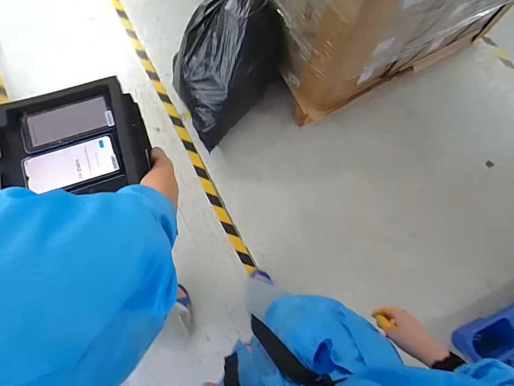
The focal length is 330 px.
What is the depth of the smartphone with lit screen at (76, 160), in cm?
57.3
